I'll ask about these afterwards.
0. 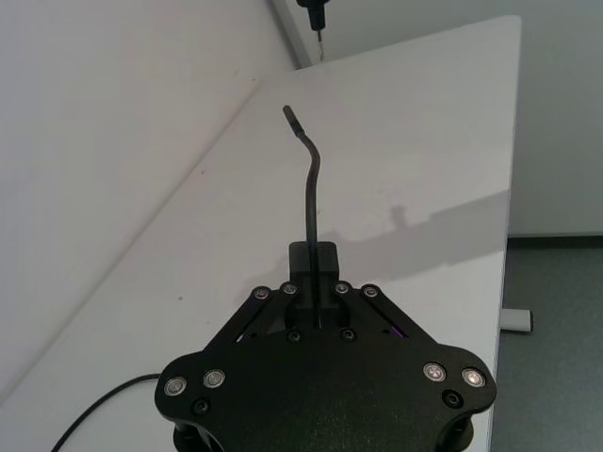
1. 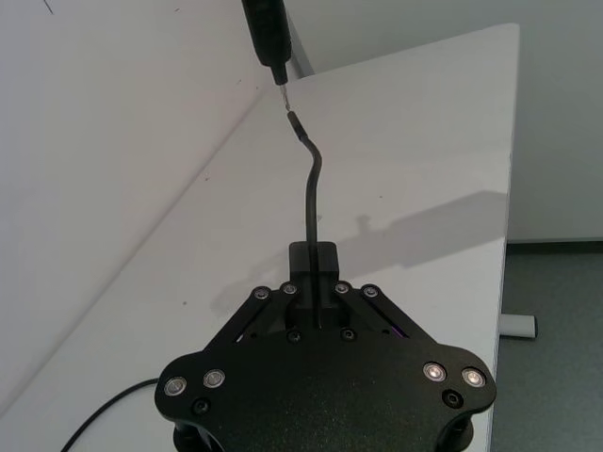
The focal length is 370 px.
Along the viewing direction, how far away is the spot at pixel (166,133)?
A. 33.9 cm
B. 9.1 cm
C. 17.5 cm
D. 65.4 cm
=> D
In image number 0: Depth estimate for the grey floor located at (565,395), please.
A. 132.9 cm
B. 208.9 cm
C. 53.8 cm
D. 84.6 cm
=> D
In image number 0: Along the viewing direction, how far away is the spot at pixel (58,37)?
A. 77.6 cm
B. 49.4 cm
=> B
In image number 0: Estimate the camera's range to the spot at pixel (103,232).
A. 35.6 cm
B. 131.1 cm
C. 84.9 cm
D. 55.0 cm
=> D
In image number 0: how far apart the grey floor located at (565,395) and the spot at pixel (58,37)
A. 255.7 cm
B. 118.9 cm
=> B
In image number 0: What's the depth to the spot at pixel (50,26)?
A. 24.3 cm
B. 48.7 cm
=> B
